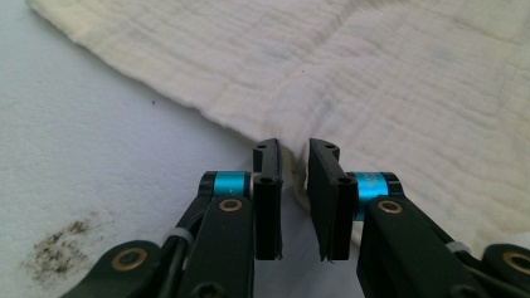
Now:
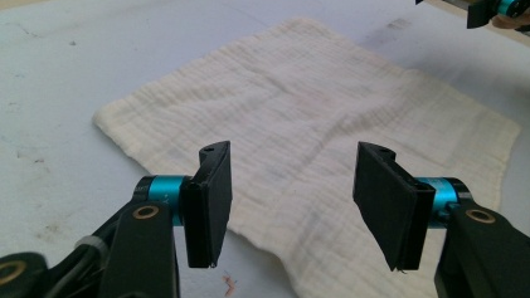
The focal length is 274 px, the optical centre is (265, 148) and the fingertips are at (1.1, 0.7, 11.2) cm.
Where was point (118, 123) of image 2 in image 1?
[61, 3]
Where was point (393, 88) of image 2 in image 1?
out of view
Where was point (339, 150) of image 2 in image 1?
[364, 24]
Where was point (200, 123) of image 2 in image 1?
[172, 0]
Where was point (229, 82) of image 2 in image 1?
out of view
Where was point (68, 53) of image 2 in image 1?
out of view
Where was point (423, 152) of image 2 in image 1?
[482, 26]
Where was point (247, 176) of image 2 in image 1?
[236, 59]
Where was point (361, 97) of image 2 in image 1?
out of view
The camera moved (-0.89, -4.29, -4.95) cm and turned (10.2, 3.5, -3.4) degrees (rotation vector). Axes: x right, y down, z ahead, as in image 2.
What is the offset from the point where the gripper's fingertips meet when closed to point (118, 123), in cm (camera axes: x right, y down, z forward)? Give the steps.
Same point in image 1: (61, 3)
Lens distortion: small
Corrected for the turn = (61, 3) rotated by (-10.2, -3.5, 3.4) degrees = (59, 44)
Shift in y = 44 - 123 = -79 px
Pixels from centre = 44 - 148 = -104 px
Depth = (focal length * move down - pixels from centre * move ahead) / shift = (274 * (-4.29) - (-104) * (-4.95)) / (-79) = (-1175.46 - 514.8) / (-79) = -1690.26 / (-79) = 21.4 cm
Right of the camera = (x - centre x) * depth / focal length = (118 - 265) * 21.4 / 274 = -11.5 cm
Down from the camera = (y - centre y) * depth / focal length = (123 - 148) * 21.4 / 274 = -2.0 cm
From the fingertips = (right, down, depth) - fingertips = (-11.5, -2.0, 21.4) - (1.1, 0.7, 11.2) = (-12.6, -2.7, 10.2) cm
Between the fingers? no
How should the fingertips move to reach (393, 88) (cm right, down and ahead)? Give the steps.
Same point in image 1: out of view, so can't triangulate
Estimated depth ≈ 30.3 cm
Right of the camera ≈ 14.3 cm
Down from the camera ≈ -6.7 cm
From the fingertips = (right, down, depth) - fingertips = (14.3, -6.7, 30.3) - (1.1, 0.7, 11.2) = (13.2, -7.4, 19.1) cm
Between the fingers? no
